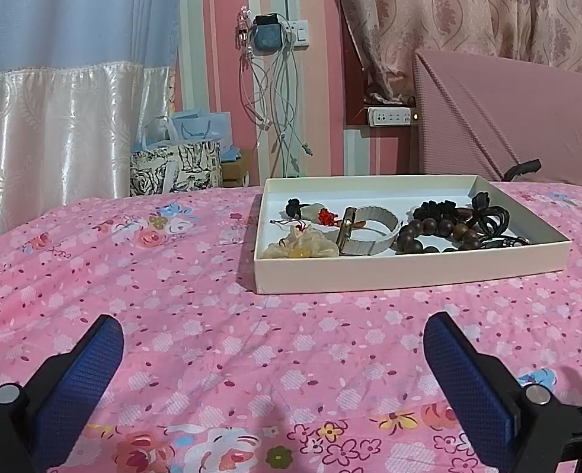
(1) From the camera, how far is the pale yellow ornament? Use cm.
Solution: 33.6
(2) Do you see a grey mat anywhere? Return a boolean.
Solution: False
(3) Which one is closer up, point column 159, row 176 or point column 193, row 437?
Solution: point column 193, row 437
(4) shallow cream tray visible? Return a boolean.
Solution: True
